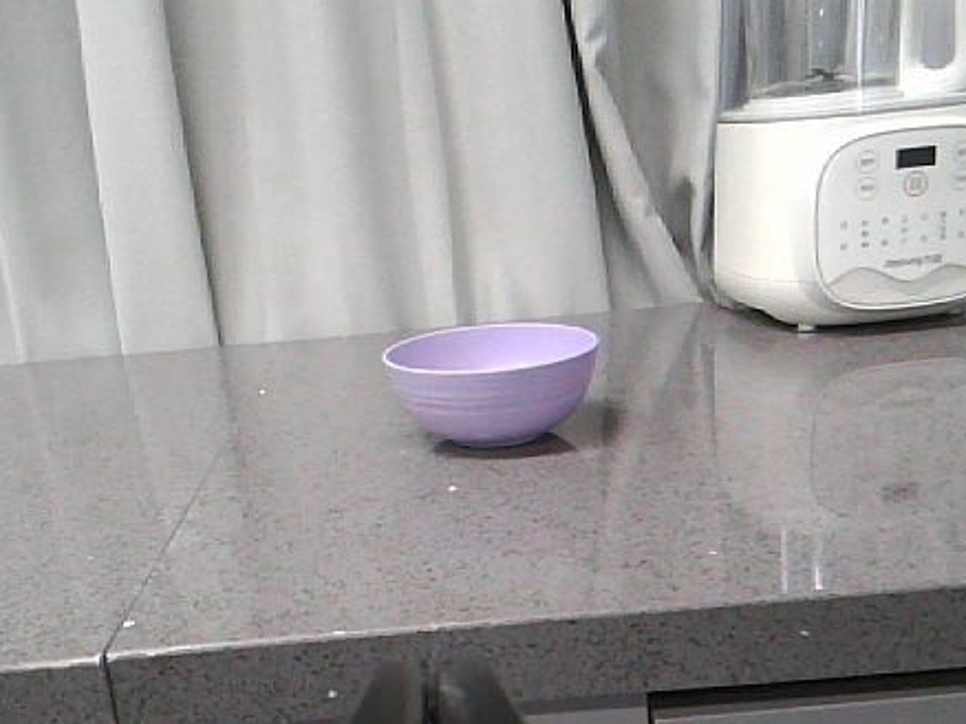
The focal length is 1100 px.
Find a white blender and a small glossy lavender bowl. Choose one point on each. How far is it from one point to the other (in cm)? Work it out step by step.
White blender: at (859, 151), depth ≈ 82.6 cm
Small glossy lavender bowl: at (486, 387), depth ≈ 63.1 cm
Offset in the image plane ≈ 34.2 cm
Depth offset = 82.6 - 63.1 = 19.5 cm
Distance = √(offset in the image plane² + depth offset²) = √(34.2² + 19.5²) = 39.4 cm
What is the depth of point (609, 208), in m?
1.062
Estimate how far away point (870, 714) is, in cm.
48.9
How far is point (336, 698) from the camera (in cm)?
47.0
